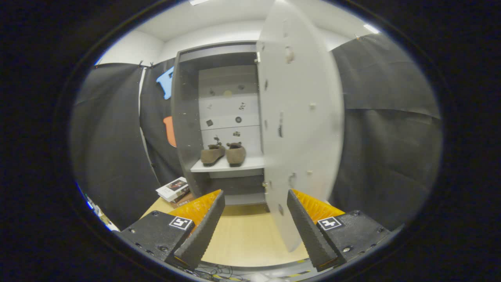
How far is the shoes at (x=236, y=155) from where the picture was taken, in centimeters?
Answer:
52.9 cm
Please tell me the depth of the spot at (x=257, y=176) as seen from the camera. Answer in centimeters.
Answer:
77.8 cm
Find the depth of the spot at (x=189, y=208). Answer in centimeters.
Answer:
9.3 cm
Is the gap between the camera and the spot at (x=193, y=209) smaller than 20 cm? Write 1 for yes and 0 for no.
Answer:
1
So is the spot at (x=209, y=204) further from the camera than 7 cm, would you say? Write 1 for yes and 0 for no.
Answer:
1
